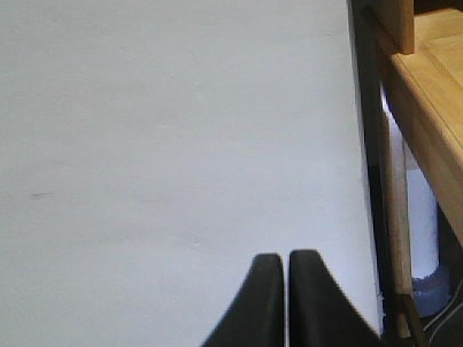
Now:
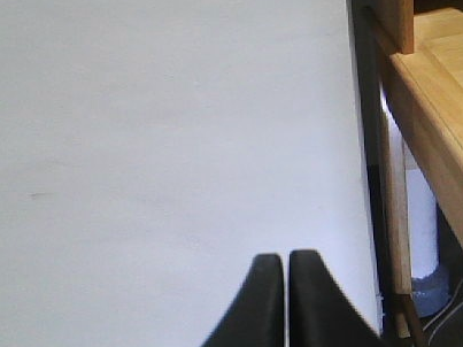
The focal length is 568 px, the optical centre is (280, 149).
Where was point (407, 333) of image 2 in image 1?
[407, 333]
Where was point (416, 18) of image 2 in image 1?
[417, 19]
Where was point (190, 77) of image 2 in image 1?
[190, 77]
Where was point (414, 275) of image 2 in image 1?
[414, 275]
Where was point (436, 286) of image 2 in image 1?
[436, 286]
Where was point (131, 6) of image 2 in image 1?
[132, 6]
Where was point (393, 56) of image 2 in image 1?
[394, 57]
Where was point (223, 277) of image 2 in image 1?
[224, 277]
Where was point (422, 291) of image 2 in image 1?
[422, 291]
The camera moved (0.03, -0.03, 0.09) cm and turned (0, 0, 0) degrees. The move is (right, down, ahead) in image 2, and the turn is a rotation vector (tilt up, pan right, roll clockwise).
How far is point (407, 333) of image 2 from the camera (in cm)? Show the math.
In image 1: (407, 333)
Lens distortion: small
Without the rotation = (407, 333) rotated by (0, 0, 0) degrees = (407, 333)
Disparity in x = 407 - 407 = 0 px, too small to triangulate
Depth ≈ 118.4 cm
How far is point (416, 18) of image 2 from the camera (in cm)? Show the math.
In image 1: (417, 19)
Lens distortion: small
Without the rotation = (417, 19) rotated by (0, 0, 0) degrees = (417, 19)
Disparity in x = 417 - 416 = 1 px, too small to triangulate
Depth ≈ 83.8 cm
